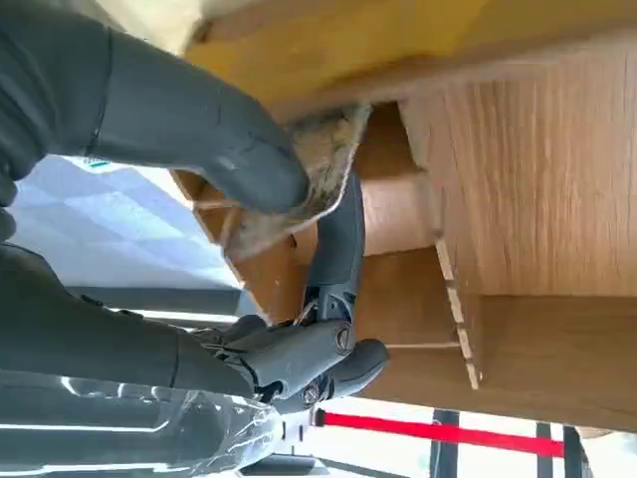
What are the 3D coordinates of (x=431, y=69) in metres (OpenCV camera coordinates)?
(0.032, -0.048, 0.123)

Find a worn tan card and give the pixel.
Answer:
[328, 164]

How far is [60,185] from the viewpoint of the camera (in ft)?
7.899

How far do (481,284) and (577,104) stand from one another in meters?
0.103

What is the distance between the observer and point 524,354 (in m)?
0.210

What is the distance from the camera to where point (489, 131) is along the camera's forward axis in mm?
171

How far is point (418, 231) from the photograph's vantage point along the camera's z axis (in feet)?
0.712

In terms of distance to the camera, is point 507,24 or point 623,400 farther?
point 623,400

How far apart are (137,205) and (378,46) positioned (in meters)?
2.560

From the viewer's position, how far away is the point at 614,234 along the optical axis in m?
0.183

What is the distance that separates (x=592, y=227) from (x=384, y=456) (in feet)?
12.917

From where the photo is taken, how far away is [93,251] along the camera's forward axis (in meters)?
3.424

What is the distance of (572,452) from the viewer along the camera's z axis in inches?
34.34

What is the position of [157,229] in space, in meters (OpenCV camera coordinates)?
(-1.025, -0.060, 2.726)

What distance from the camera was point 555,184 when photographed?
0.176 meters

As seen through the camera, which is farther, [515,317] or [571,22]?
[515,317]

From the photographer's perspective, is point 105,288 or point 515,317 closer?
point 515,317

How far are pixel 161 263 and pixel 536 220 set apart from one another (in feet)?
11.394
